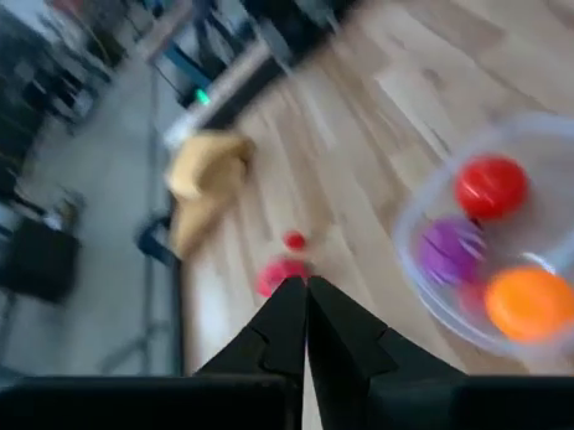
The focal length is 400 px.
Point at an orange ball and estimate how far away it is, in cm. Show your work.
Pixel: (534, 304)
Edges: (514, 268), (549, 336)
Size in pixels = sqrt((549 - 514)**2 + (336 - 268)**2) = 76 px
Physical size ~ 4.7 cm
Distance = focal length * physical size / size in pixels = 400 * 4.7 / 76 = 24.7 cm
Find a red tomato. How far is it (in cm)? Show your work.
Pixel: (492, 180)
Edges: (491, 155), (491, 218)
Size in pixels = 218 - 155 = 63 px
Physical size ~ 5.1 cm
Distance = focal length * physical size / size in pixels = 400 * 5.1 / 63 = 32.4 cm
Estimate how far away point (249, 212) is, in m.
0.597
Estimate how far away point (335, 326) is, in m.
0.075
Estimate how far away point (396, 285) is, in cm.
37.7
